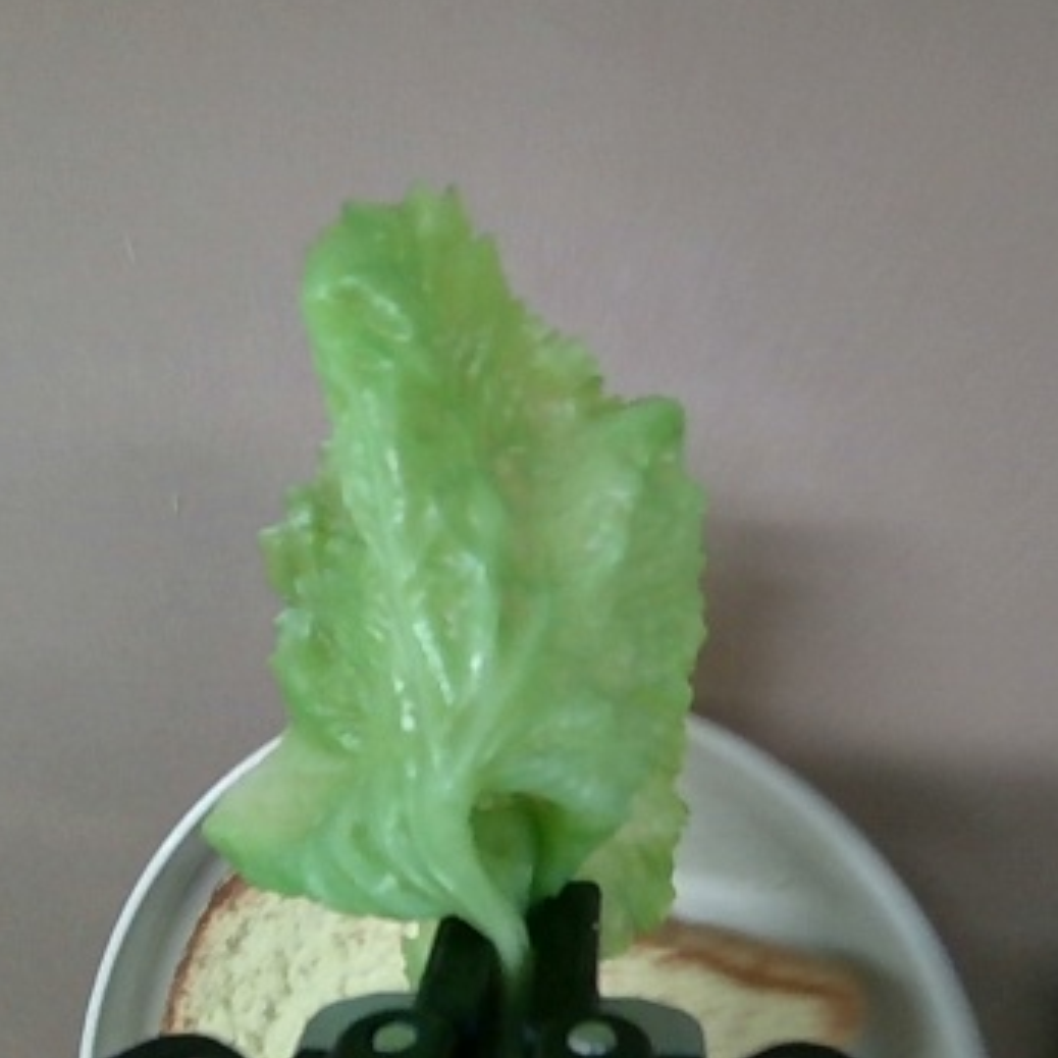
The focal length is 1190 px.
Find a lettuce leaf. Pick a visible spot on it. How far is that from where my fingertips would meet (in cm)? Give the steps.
Where the fingertips would meet: at (529, 955), depth ≈ 16.4 cm
Lettuce leaf: at (487, 558), depth ≈ 13.7 cm
Forward = object depth - fingertip depth = 13.7 - 16.4 = -2.7 cm
Right of the fingertips ≈ -0.3 cm
Down from the fingertips ≈ -5.6 cm
Total distance = sqrt(forward^2 + right^2 + down^2) = sqrt((-2.7)^2 + (-0.3)^2 + (-5.6)^2) = 6.2 cm
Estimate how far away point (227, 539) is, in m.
0.30
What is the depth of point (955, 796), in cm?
26.1
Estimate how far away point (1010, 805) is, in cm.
25.9
